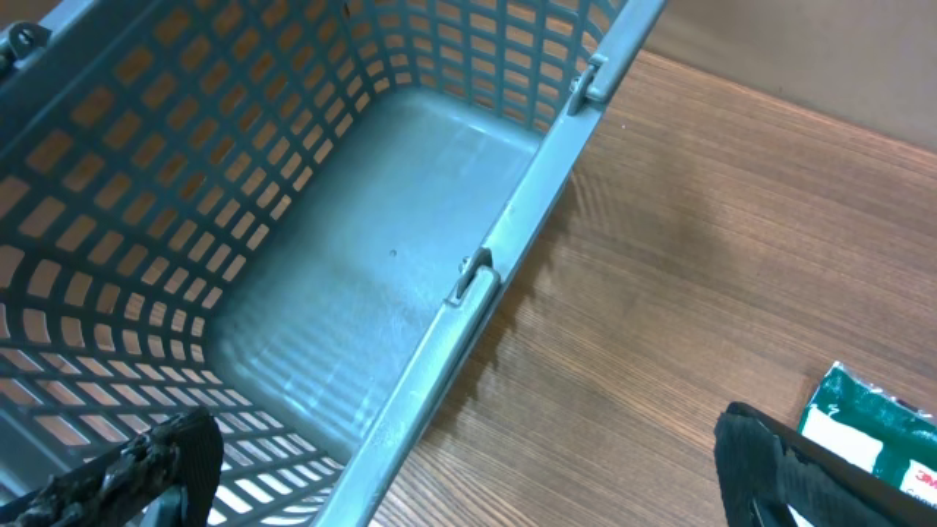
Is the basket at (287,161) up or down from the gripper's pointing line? down
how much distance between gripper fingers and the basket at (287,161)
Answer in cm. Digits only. 41.6
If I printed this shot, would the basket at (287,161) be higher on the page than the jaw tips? yes
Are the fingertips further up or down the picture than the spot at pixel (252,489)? up
